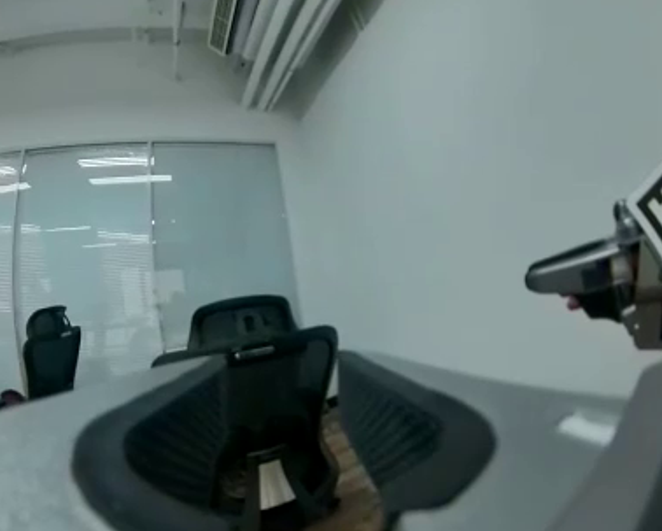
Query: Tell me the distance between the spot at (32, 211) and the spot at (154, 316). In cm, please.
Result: 120.8 cm
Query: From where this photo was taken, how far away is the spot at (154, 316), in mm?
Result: 1559 mm
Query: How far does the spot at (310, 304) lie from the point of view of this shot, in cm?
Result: 212.6 cm
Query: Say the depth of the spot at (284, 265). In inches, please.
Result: 81.3 in
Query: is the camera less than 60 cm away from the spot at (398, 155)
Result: No
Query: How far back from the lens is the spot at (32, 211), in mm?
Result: 1100 mm
